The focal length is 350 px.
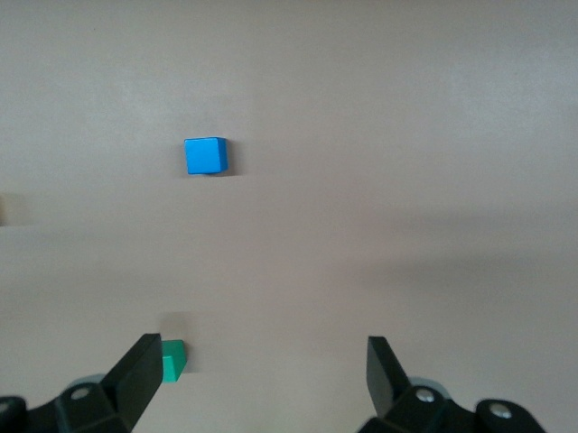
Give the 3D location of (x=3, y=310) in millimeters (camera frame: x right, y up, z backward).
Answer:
(-499, -161, -600)

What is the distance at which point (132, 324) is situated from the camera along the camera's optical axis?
1.967 feet

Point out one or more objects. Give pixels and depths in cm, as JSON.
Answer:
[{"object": "table", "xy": [263, 378], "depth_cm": 61.4}]

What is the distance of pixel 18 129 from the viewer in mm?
535

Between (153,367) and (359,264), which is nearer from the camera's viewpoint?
(153,367)

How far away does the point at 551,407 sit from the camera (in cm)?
60.9

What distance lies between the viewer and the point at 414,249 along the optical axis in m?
0.56

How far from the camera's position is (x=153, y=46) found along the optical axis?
0.51 m

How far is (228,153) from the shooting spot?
21.07 inches

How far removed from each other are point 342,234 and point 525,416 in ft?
1.52

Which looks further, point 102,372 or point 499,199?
point 102,372

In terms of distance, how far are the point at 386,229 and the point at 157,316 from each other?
1.346 ft

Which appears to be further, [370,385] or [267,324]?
[267,324]

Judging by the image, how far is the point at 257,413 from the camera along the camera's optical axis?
63.0 centimetres

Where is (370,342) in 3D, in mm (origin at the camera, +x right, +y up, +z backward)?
(32, -50, -140)

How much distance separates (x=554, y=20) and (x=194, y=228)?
1.981 feet

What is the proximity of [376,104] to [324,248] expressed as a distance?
0.766 feet

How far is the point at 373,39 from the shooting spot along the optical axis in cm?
49.5
